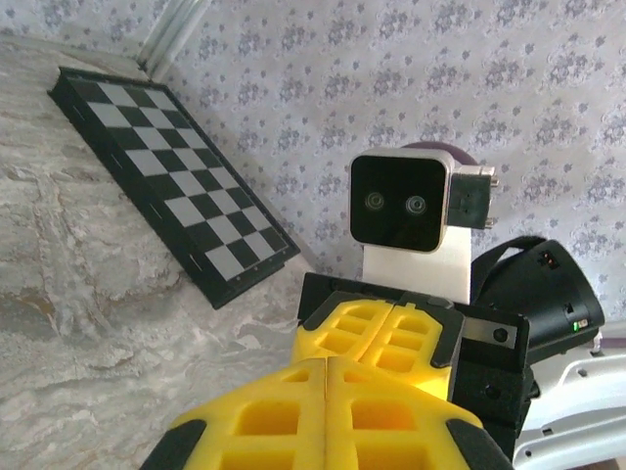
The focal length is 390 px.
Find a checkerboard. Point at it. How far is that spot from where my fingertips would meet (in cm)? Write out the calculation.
Where the fingertips would meet: pixel (323, 380), depth ≈ 9.3 cm
Checkerboard: pixel (179, 180), depth ≈ 49.9 cm
Forward = object depth - fingertip depth = 49.9 - 9.3 = 40.6 cm
Right of the fingertips ≈ -18.2 cm
Down from the fingertips ≈ -10.7 cm
Straight-line distance = sqrt(forward^2 + right^2 + down^2) = sqrt(40.6^2 + (-18.2)^2 + (-10.7)^2) = 45.8 cm
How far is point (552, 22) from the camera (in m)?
0.54
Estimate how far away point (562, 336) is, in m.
0.21
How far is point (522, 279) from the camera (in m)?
0.22
